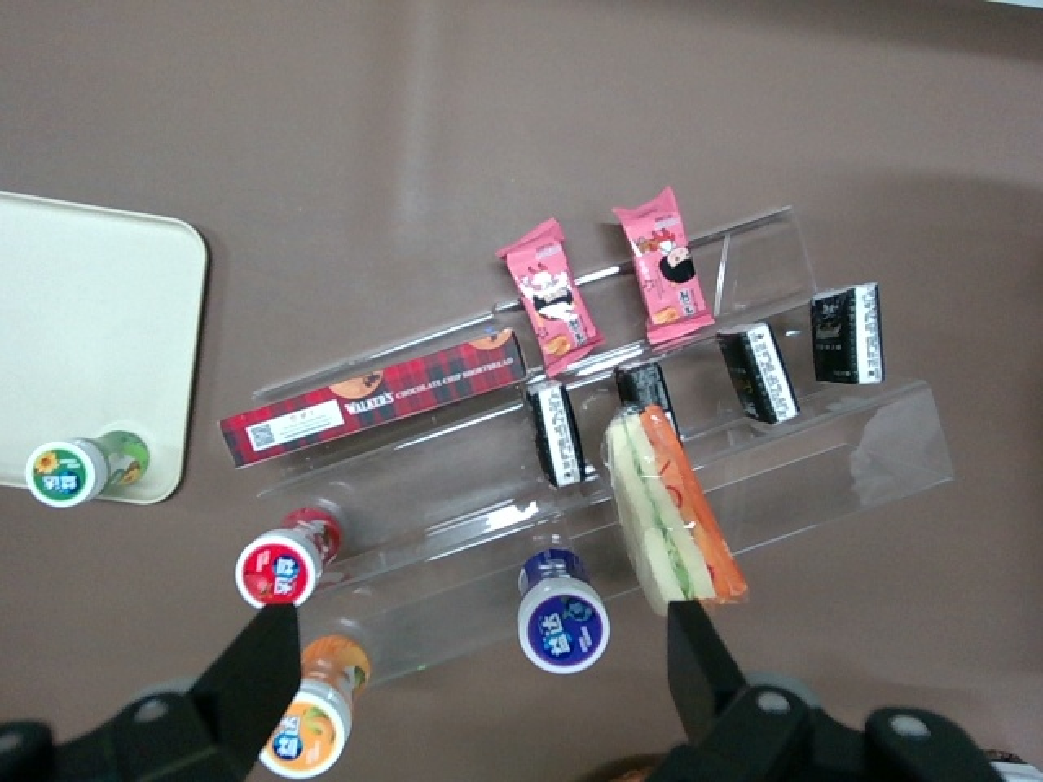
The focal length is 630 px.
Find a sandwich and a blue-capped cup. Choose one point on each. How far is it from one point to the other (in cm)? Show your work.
Sandwich: at (672, 510), depth ≈ 39.6 cm
Blue-capped cup: at (563, 618), depth ≈ 37.6 cm
Gap across the image ≈ 9.3 cm
Depth gap = 39.6 - 37.6 = 2.0 cm
Total distance = sqrt(gap across the image^2 + depth gap^2) = sqrt(9.3^2 + 2.0^2) = 9.5 cm
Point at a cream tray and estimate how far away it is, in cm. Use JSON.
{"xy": [82, 311], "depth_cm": 57.5}
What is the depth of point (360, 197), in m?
0.58
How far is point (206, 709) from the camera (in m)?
0.10
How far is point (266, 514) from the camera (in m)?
0.60
